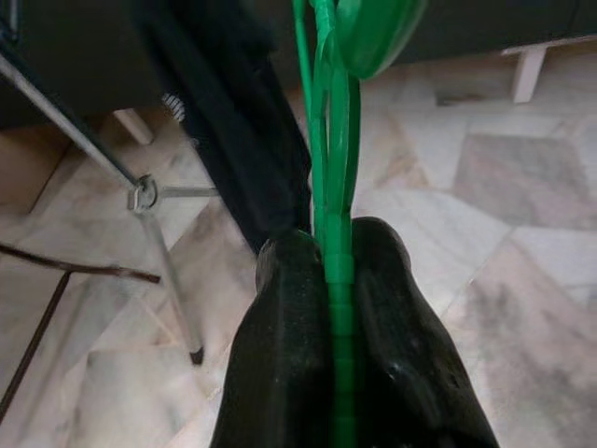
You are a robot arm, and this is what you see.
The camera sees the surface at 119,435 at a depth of 74.8 cm.
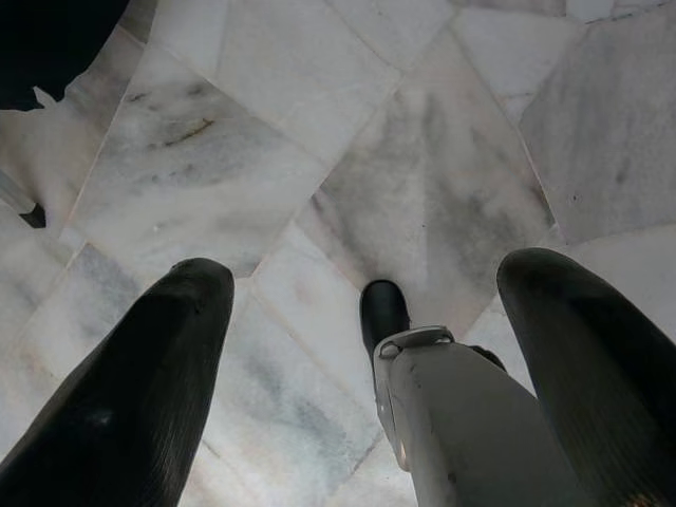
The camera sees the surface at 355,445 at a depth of 62.9 cm.
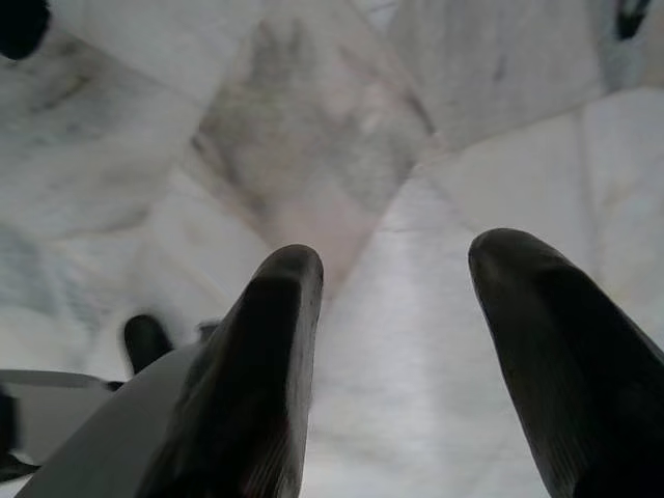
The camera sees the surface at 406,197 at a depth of 60.8 cm.
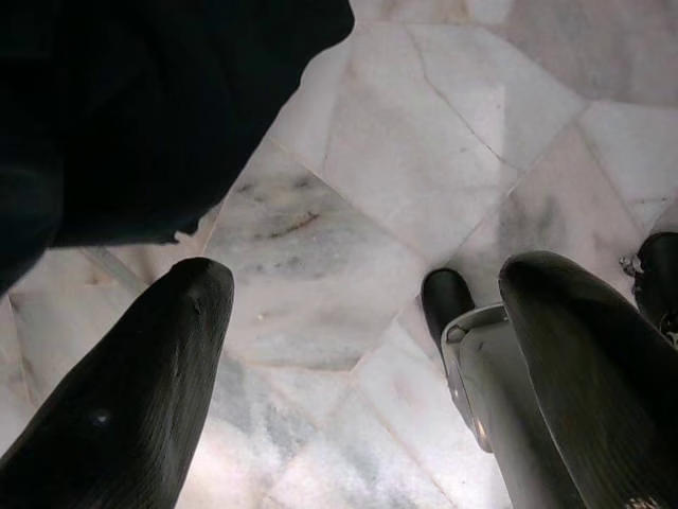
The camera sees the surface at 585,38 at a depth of 57.0 cm.
